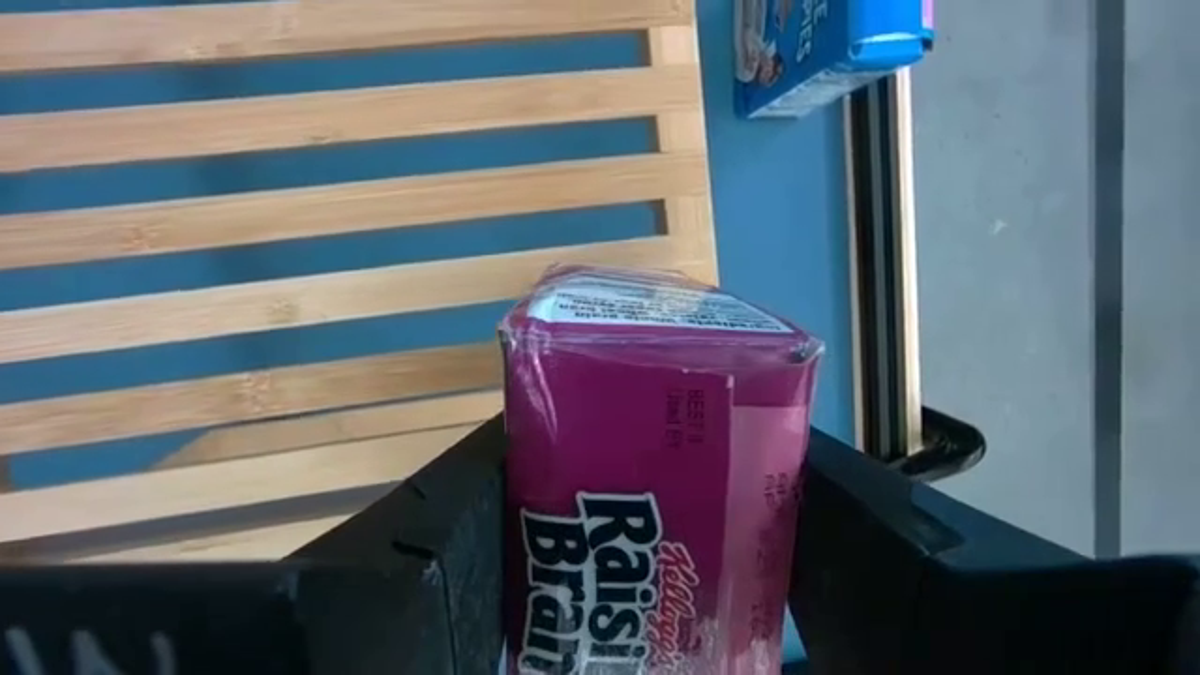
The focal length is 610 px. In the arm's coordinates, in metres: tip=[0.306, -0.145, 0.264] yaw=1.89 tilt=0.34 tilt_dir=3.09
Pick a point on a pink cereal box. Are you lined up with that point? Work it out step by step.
Pink cereal box: at (659, 488)
Where the gripper would land: (654, 437)
Gap right in the picture ≈ -0.006 m
Gap up in the picture ≈ 0.000 m
Picture right, in the arm's axes = (cos(yaw), sin(yaw)) = (cos(1.89), sin(1.89)) = (-0.314, 0.949)
Picture up, in the arm's axes = (-sin(yaw), cos(yaw)) = (-0.949, -0.314)
Move = gap right · picture right + gap up · picture up = -0.006 · (-0.314, 0.949) + 0.000 · (-0.949, -0.314) = (0.002, -0.006) m
New position = tip + move = (0.306, -0.145) + (0.002, -0.006) = (0.308, -0.151) m
Length of the move = √(0.002² + (-0.006)²) = 0.006 m
Lined up (within 0.02 m)? 0.006 < 0.02, so yes
